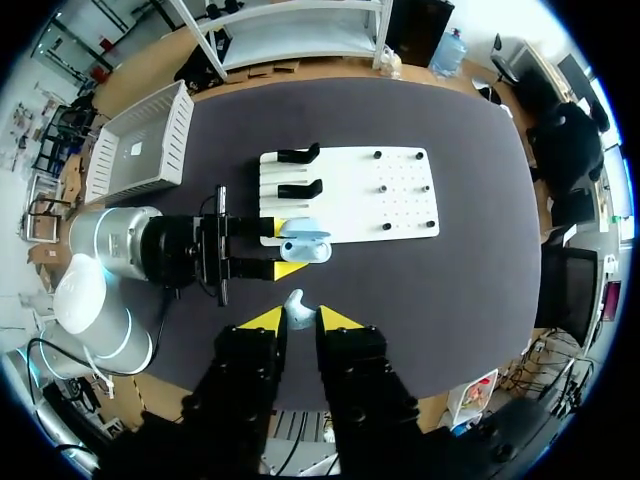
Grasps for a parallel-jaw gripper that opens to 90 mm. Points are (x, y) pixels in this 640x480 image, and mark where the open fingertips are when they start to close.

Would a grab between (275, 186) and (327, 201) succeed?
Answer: Yes

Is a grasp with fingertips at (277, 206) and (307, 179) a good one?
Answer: No

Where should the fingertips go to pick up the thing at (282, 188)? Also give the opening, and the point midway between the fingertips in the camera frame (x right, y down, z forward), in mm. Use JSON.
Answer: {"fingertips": [[275, 193], [327, 191]], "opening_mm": 80, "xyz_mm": [-10, -63, 322]}

